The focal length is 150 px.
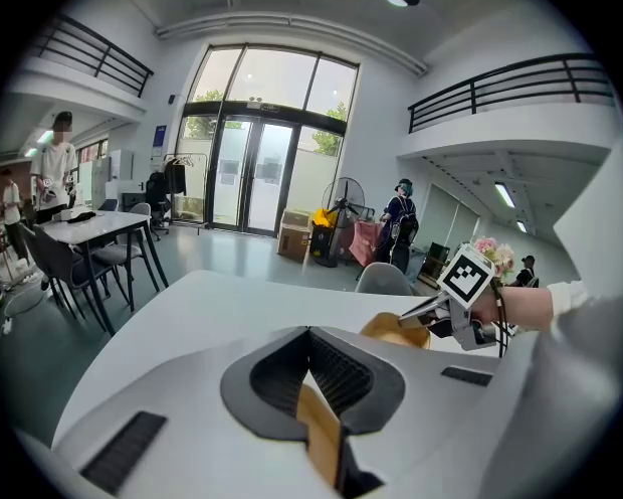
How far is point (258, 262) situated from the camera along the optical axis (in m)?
2.220

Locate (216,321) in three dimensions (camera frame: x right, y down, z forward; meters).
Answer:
(-0.195, 0.148, 0.263)

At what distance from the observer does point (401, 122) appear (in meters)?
2.501

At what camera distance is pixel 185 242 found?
2152 millimetres

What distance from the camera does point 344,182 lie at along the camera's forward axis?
2315 mm

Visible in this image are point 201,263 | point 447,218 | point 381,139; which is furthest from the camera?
point 447,218

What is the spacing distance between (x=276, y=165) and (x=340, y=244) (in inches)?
81.06

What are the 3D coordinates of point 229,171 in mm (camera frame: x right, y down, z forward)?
(-1680, -1611, 2701)

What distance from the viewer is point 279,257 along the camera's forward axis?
2.557 metres

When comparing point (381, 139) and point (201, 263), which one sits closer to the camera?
point (201, 263)

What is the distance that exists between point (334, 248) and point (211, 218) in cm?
272.7

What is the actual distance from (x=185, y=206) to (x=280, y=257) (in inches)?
101.27

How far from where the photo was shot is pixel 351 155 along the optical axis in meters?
2.682

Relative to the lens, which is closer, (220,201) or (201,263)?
(201,263)

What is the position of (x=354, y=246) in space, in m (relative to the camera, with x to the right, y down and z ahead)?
(0.729, -0.044, 2.534)

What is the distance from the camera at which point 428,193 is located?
124.40 inches

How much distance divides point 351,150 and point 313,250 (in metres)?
2.139

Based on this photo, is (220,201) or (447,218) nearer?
(220,201)

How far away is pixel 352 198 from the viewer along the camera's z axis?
8.433 ft

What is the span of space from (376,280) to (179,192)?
12.375ft

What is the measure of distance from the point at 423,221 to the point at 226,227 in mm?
4821

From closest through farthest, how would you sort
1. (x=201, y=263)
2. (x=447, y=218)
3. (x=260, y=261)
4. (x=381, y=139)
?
(x=201, y=263) → (x=260, y=261) → (x=381, y=139) → (x=447, y=218)

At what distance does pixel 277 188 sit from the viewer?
9.854 ft
